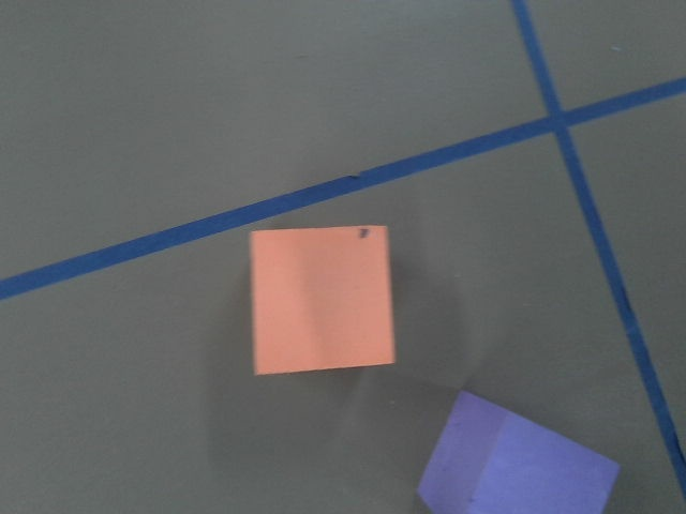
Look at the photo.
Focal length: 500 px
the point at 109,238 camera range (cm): 26.5
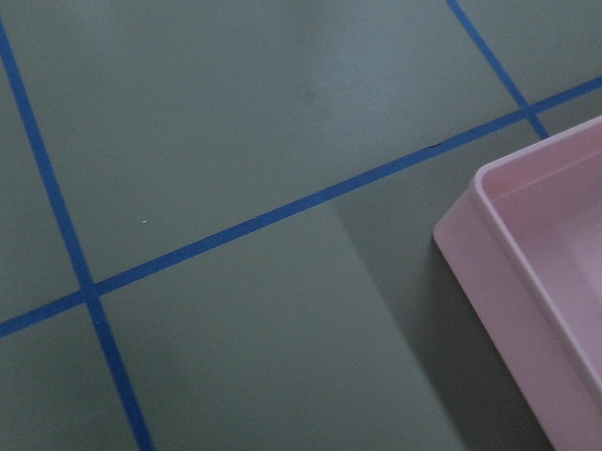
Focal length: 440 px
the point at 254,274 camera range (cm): 33.4
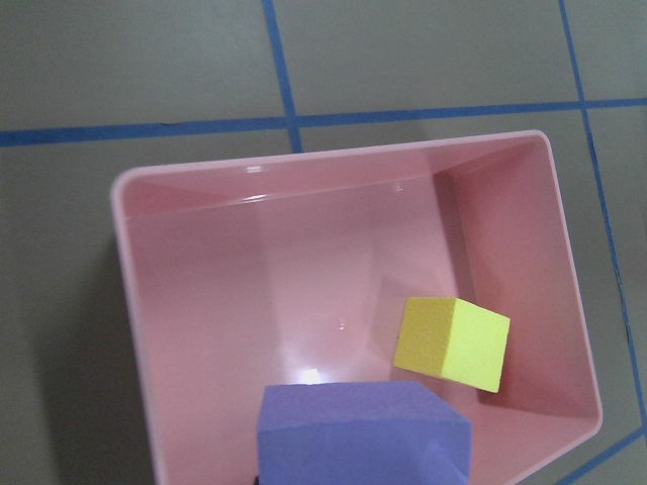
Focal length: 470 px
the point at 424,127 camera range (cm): 45.1
